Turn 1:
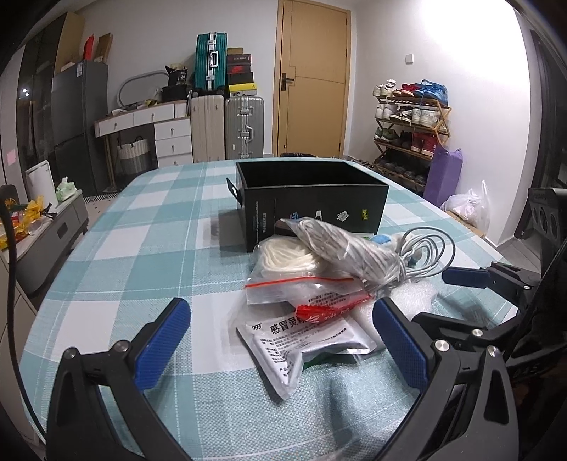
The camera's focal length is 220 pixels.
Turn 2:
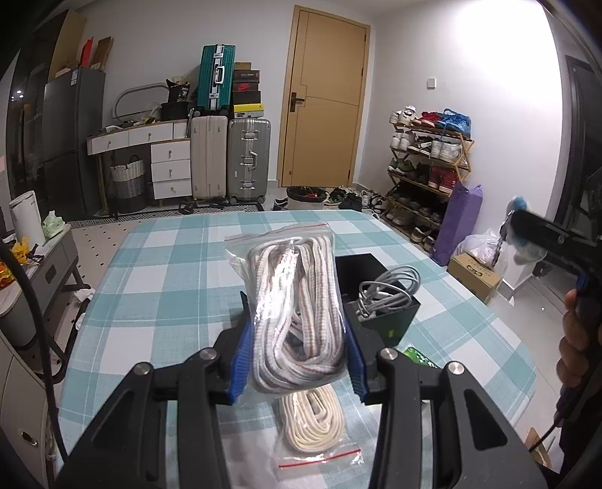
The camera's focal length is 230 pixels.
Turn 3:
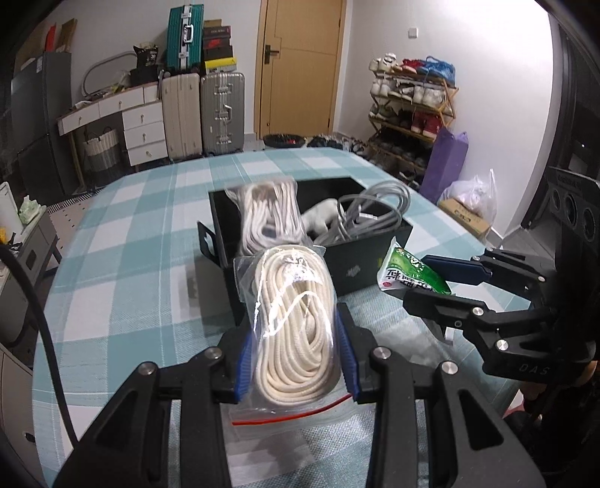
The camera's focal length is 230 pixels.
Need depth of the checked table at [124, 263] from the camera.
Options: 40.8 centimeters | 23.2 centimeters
23.2 centimeters
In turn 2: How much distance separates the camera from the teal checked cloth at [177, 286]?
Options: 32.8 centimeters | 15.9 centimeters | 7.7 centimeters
32.8 centimeters
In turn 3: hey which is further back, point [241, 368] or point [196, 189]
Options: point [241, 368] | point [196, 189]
point [196, 189]
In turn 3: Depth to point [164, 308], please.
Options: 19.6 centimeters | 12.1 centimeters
19.6 centimeters
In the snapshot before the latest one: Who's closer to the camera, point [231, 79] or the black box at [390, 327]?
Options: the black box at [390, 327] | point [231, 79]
the black box at [390, 327]
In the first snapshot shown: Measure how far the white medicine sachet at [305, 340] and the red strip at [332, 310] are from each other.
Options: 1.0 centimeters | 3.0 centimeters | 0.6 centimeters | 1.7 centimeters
3.0 centimeters
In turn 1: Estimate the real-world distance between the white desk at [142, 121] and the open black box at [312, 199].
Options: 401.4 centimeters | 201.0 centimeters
201.0 centimeters
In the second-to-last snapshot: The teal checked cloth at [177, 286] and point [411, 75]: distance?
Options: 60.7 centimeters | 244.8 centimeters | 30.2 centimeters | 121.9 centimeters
244.8 centimeters
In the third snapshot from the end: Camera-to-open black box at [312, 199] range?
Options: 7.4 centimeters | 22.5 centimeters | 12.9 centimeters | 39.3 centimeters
22.5 centimeters
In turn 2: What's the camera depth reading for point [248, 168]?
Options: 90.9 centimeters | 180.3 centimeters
180.3 centimeters
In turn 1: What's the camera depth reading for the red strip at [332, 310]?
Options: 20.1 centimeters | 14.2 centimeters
14.2 centimeters
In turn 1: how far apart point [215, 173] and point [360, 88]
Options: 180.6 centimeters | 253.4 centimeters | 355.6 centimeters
253.4 centimeters
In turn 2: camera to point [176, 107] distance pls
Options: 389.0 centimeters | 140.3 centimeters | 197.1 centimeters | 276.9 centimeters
140.3 centimeters
